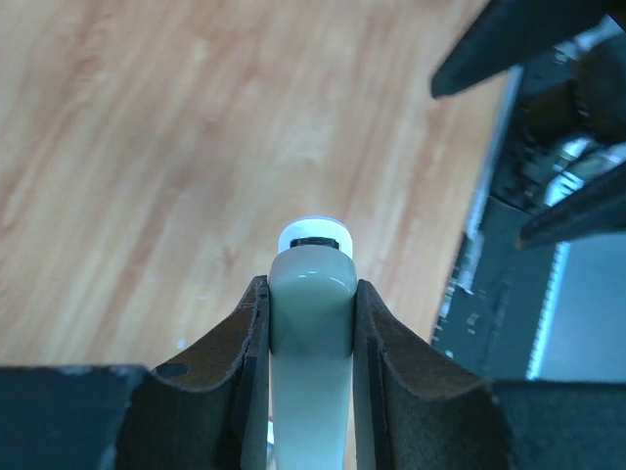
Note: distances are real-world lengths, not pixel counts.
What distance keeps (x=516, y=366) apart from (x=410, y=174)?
22.1 centimetres

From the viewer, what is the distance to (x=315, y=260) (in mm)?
130

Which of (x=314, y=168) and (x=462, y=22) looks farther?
(x=462, y=22)

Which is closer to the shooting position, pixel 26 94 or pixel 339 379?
pixel 339 379

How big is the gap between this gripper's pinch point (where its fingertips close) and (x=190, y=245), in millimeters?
213

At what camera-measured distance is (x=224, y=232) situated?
1.138 ft

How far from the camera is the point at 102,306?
12.31 inches

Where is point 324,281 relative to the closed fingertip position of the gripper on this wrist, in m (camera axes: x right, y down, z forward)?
(0.002, -0.005, -0.024)

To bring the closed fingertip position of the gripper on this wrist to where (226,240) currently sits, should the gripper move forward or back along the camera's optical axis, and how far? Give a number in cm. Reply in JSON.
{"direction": "forward", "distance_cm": 19.8}

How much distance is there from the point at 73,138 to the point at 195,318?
0.164 metres

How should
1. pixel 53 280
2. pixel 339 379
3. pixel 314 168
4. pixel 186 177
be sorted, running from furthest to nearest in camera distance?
pixel 314 168
pixel 186 177
pixel 53 280
pixel 339 379

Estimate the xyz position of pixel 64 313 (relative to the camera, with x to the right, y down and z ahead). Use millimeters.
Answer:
(-179, 57, 304)

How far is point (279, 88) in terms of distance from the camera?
376 mm

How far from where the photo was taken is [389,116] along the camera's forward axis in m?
0.409

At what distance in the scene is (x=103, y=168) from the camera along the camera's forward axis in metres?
0.323

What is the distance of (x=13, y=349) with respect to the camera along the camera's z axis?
292mm

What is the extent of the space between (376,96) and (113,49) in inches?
9.03

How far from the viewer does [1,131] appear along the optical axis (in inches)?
11.96

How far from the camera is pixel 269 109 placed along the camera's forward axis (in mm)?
371

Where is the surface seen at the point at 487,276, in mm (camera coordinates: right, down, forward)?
(176, 42, 422)

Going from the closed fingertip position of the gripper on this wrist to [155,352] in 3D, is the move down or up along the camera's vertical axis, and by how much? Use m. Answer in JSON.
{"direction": "down", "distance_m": 0.071}

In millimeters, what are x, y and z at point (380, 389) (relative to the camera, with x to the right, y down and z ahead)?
(12, 27, 75)

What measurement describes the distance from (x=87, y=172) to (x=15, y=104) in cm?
6.8

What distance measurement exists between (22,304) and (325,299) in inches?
10.61

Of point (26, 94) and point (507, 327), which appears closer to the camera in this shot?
point (26, 94)

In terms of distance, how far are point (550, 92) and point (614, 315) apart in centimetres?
26.6

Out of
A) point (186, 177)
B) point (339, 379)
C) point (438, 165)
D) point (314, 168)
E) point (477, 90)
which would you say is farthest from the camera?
point (477, 90)
